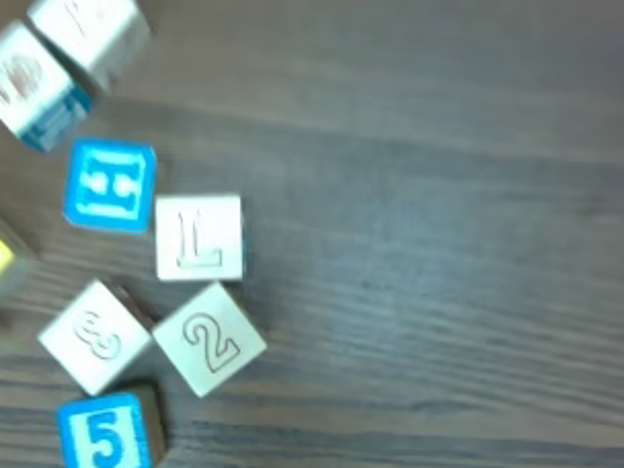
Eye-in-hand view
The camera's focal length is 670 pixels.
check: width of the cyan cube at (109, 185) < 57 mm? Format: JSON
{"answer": true}
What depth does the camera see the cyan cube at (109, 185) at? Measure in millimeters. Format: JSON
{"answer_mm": 240}
